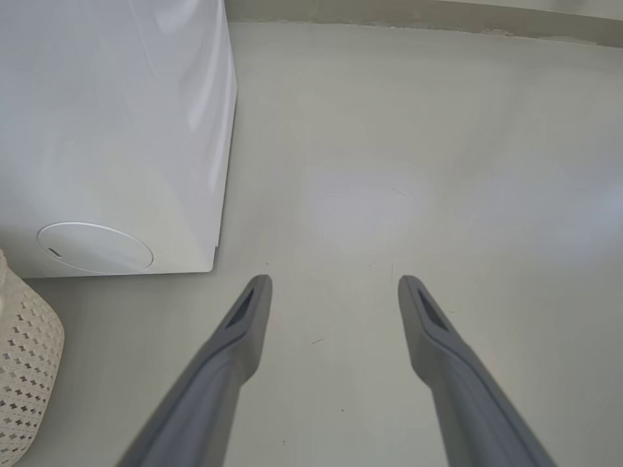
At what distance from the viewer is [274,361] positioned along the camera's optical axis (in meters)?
0.35

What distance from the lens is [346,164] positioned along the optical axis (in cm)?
53.7

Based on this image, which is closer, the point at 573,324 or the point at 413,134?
the point at 573,324

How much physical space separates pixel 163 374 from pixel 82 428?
0.08 meters

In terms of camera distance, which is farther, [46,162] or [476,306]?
[476,306]

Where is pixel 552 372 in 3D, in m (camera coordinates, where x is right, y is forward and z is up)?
(0.277, 0.356, -0.160)

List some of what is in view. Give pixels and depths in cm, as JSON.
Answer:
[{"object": "basket", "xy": [5, 363], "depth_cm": 26.0}, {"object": "washing machine", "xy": [71, 129], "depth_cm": 21.0}]

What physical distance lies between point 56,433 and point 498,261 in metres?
0.54

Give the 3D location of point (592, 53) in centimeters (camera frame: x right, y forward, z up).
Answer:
(77.8, 83.7, 50.1)

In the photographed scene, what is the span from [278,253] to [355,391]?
19.0 cm

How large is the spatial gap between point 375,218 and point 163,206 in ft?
0.96

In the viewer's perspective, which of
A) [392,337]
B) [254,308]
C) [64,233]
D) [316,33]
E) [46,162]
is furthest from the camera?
[316,33]

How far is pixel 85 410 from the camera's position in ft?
1.06

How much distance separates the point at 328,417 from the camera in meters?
0.33

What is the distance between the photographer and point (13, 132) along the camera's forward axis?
0.21m

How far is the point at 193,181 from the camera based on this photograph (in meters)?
0.32

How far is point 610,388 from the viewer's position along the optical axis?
34.5cm

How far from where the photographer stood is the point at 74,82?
0.600 feet
